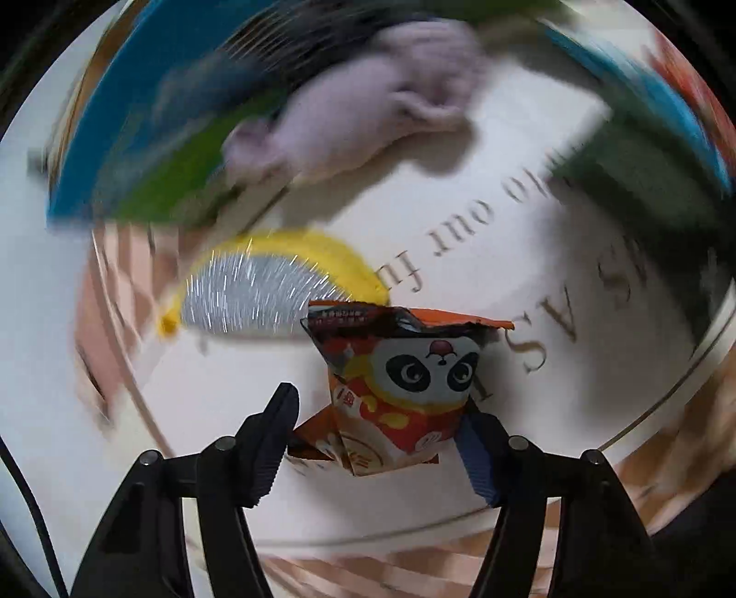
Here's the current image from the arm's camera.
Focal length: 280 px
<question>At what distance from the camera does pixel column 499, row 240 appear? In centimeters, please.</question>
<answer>Approximately 12.2 centimetres.</answer>
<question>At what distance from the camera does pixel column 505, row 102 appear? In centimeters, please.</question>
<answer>Approximately 10.8 centimetres.</answer>
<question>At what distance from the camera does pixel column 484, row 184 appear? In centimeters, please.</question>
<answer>Approximately 12.0 centimetres.</answer>
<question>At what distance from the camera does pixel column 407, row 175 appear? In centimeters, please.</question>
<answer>Approximately 13.1 centimetres.</answer>
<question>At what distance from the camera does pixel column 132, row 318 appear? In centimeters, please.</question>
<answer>Approximately 22.8 centimetres.</answer>
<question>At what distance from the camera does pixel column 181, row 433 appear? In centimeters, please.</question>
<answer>Approximately 22.5 centimetres.</answer>
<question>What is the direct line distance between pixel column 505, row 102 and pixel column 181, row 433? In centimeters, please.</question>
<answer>Around 37.9 centimetres.</answer>
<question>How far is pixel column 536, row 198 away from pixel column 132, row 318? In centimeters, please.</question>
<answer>That's roughly 36.6 centimetres.</answer>
